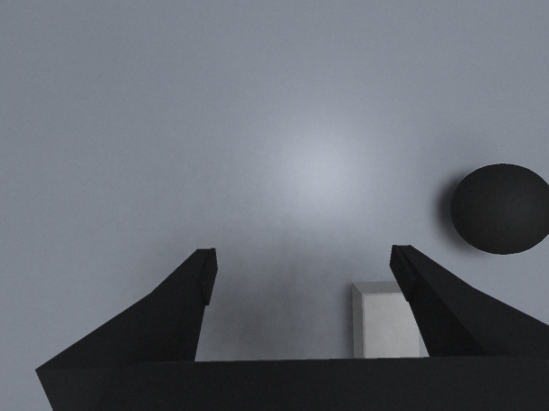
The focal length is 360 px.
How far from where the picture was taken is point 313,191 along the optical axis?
30.0cm

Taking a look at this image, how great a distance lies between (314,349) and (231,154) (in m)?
0.176

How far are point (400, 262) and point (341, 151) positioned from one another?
0.569 ft

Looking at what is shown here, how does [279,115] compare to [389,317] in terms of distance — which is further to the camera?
[279,115]

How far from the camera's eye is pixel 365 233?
300 mm

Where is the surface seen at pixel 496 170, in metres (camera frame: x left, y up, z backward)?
(-0.155, 0.025, -0.249)

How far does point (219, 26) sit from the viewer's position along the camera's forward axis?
0.985 ft

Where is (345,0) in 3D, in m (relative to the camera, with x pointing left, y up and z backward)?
(-0.058, 0.170, -0.298)

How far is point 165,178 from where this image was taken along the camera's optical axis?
0.302 meters

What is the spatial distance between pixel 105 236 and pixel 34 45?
16.9cm

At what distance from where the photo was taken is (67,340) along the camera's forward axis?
0.998 feet

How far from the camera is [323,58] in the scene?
0.299 meters

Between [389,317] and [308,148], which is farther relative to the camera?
[308,148]

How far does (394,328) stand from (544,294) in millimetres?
143

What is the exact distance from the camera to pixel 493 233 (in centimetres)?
24.2

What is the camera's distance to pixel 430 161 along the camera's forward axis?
29.8cm
